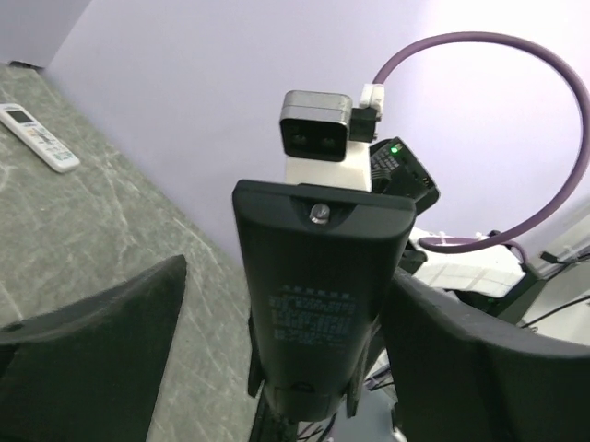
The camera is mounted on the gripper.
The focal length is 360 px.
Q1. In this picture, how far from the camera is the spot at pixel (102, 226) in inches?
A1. 22.5

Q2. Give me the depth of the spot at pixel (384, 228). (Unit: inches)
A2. 3.3

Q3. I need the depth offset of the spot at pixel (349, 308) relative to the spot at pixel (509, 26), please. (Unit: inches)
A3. -21.2

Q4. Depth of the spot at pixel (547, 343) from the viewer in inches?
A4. 2.6

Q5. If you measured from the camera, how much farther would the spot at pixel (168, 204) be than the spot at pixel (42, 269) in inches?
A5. 12.1

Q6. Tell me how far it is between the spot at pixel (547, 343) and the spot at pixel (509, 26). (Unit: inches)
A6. 30.3

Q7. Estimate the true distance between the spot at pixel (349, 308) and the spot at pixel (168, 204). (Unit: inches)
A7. 27.8

